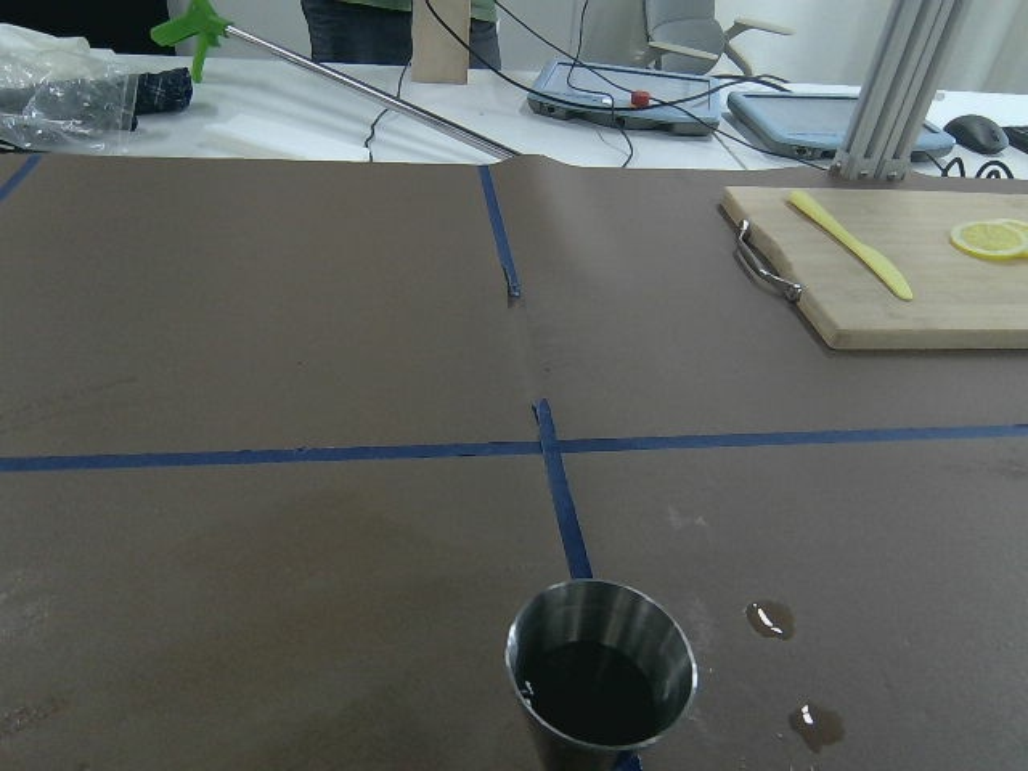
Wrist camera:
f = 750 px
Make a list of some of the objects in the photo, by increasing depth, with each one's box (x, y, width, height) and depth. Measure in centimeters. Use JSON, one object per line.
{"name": "metal cup", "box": [506, 578, 191, 193], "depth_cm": 21.1}
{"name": "wooden cutting board", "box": [723, 186, 305, 163], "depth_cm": 55.1}
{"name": "lemon slice", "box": [949, 220, 79, 40], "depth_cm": 62.2}
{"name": "yellow knife", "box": [789, 190, 125, 110], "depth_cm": 65.5}
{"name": "clear plastic bag", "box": [0, 24, 138, 129], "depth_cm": 88.9}
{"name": "blue-gray electronic device", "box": [728, 92, 228, 69], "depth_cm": 112.9}
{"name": "blue-gray electronic device", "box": [527, 59, 194, 76], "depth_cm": 115.3}
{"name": "black computer mouse", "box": [944, 114, 65, 40], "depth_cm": 120.4}

